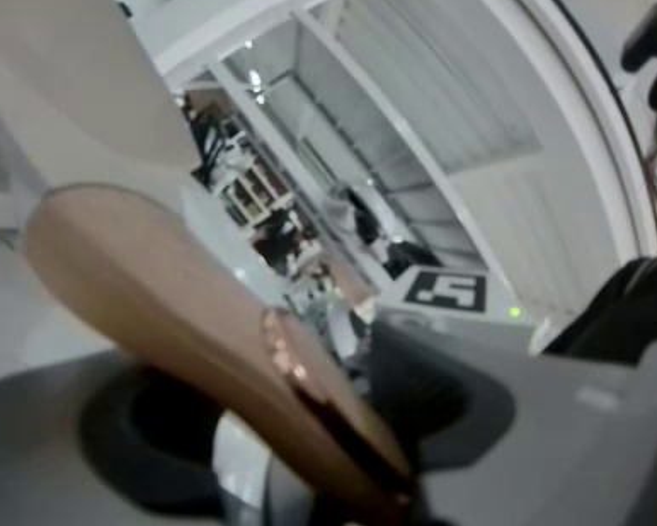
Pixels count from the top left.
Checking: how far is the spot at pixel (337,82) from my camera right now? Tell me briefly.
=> About 0.9 m.
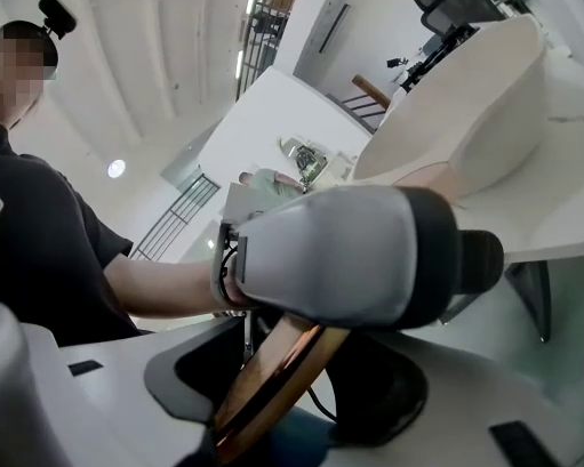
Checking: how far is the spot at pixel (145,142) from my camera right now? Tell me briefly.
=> About 4.5 m.
